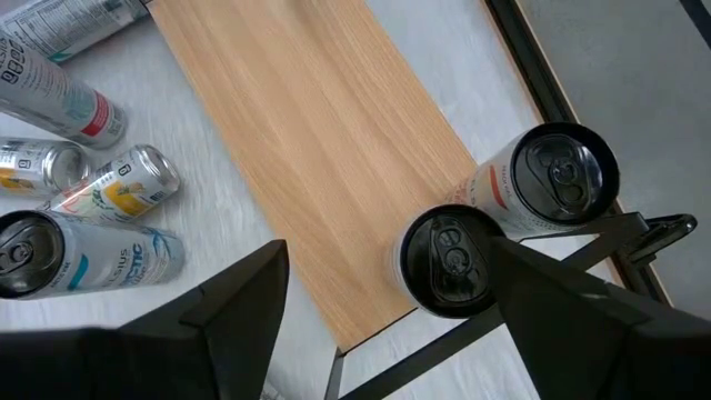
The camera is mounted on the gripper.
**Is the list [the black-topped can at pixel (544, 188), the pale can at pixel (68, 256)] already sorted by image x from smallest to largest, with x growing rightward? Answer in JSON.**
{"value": "no"}

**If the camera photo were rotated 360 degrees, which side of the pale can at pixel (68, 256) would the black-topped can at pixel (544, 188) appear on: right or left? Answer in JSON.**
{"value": "right"}

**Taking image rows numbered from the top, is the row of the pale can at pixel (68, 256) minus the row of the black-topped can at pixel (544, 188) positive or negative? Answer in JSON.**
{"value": "positive"}

